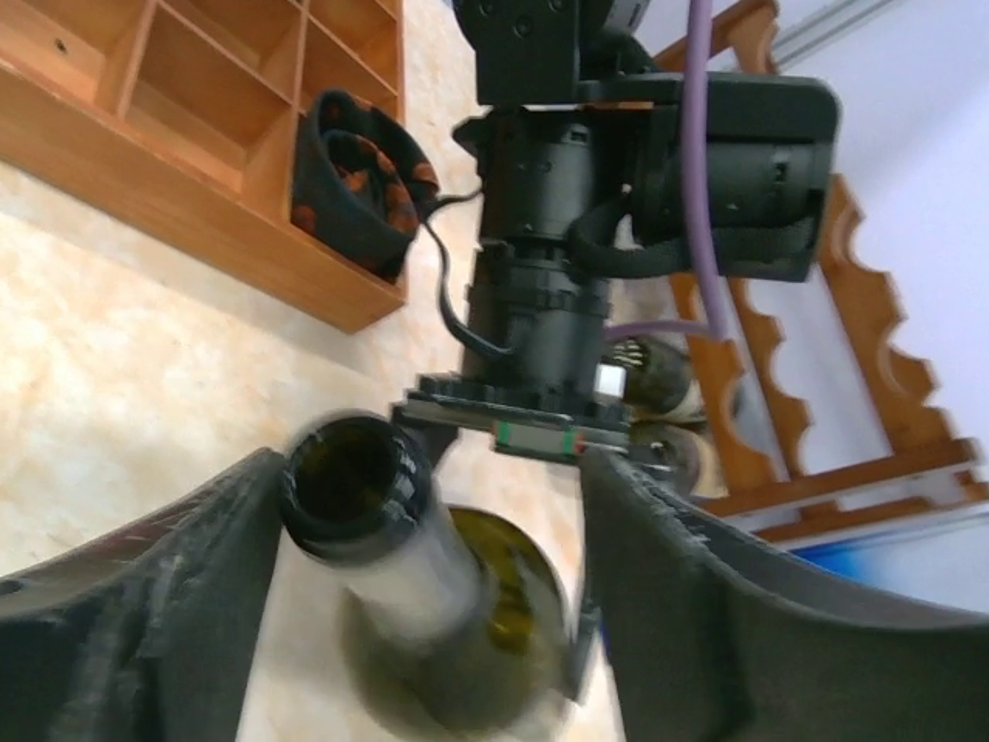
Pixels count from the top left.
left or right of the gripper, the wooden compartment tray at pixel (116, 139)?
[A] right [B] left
[B] left

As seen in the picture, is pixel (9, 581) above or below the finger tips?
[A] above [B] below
[B] below

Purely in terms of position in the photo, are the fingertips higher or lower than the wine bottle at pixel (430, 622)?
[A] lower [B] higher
[B] higher

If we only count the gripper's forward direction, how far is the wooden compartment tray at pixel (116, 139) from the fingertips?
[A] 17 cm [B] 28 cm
[A] 17 cm

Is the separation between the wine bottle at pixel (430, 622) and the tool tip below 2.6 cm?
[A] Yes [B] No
[B] No

